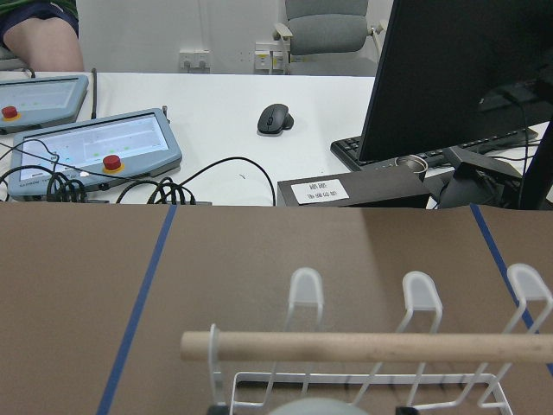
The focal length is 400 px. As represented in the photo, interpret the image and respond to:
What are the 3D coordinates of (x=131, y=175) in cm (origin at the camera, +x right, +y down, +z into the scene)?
(-25.9, -5.5, 71.1)

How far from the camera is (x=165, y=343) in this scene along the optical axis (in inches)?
14.95

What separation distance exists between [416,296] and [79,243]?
1.314 ft

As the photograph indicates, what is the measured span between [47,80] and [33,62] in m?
0.292

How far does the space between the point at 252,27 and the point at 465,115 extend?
1892 millimetres

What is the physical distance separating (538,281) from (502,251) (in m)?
0.260

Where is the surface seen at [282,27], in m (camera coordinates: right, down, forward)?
(0.021, -0.837, 1.869)

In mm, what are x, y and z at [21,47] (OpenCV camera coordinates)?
(-801, -497, 1242)

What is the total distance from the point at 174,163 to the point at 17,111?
1.389 feet

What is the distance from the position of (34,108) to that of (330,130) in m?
0.668

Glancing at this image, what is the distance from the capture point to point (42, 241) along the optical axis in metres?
0.479

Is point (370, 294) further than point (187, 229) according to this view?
No

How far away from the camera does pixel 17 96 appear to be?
941 mm

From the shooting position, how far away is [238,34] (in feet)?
7.305

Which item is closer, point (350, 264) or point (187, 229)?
point (350, 264)

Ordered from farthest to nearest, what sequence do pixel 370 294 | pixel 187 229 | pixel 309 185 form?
pixel 309 185
pixel 187 229
pixel 370 294

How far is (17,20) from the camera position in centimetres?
124.8

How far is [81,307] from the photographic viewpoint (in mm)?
410

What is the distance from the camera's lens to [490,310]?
41.3cm

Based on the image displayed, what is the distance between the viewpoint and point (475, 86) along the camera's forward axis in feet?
1.740

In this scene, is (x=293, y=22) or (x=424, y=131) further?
(x=293, y=22)

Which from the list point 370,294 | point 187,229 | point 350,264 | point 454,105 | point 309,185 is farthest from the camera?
point 309,185

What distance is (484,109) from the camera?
1.874 feet
